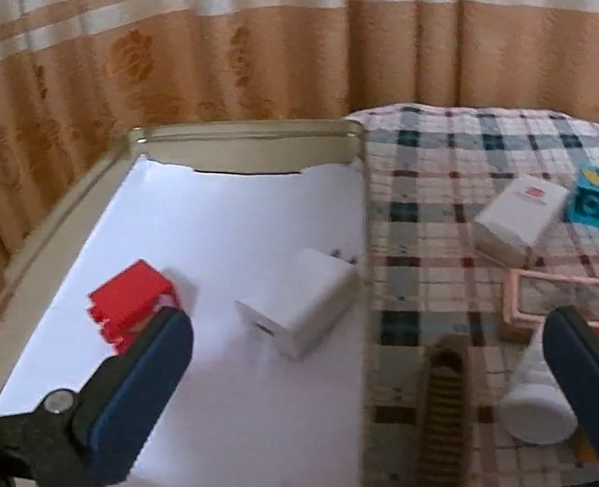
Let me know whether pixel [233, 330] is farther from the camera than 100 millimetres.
yes
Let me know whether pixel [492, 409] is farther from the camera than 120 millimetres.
yes
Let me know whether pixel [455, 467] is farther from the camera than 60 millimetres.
yes
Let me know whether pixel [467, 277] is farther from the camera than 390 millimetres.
no
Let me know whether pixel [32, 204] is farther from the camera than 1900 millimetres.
no
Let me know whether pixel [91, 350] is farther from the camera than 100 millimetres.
yes
